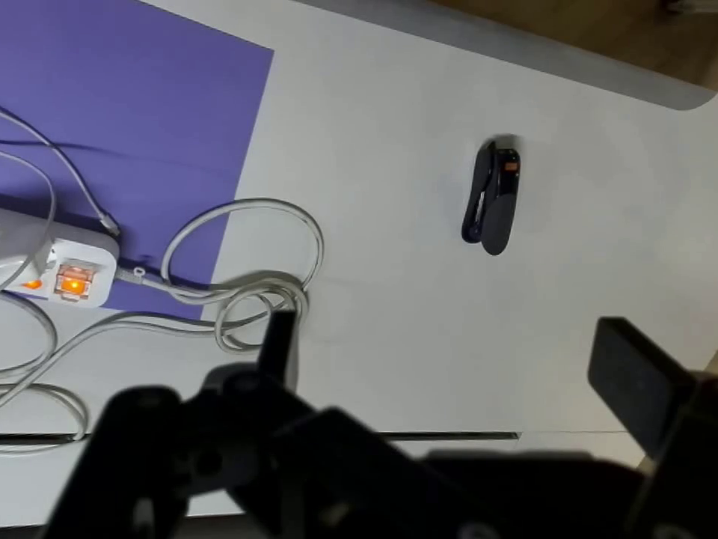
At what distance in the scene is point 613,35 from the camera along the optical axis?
158.8cm

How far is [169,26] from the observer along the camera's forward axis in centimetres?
49.7

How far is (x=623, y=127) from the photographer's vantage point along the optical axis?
2.297 feet

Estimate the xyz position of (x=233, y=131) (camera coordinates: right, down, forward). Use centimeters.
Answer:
(-12.9, -14.2, 56.1)

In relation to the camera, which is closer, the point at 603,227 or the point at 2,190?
the point at 2,190

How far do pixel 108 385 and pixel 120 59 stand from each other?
0.390 metres

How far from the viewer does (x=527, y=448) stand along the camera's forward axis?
3.272 feet

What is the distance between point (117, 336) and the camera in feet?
2.111

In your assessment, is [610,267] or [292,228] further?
[610,267]

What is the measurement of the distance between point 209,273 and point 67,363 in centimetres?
20.1

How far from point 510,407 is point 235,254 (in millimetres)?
551

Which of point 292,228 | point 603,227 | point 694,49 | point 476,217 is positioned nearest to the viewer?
point 292,228

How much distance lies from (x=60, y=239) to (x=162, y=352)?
0.203 meters

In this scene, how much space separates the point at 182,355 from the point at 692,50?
1.751 m

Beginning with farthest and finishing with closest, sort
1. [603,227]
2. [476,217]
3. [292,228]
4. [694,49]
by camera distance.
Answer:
[694,49] → [603,227] → [476,217] → [292,228]

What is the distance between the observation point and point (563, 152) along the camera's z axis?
69.3cm

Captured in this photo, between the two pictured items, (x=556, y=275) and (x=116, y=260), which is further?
(x=556, y=275)

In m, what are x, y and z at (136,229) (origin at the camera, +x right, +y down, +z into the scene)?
(-0.239, -0.043, 0.585)

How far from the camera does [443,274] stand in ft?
2.423

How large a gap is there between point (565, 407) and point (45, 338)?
0.813m

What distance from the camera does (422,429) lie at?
0.889 metres

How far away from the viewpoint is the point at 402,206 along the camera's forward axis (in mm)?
665

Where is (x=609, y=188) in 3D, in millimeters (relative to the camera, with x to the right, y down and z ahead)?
(336, -109, 745)
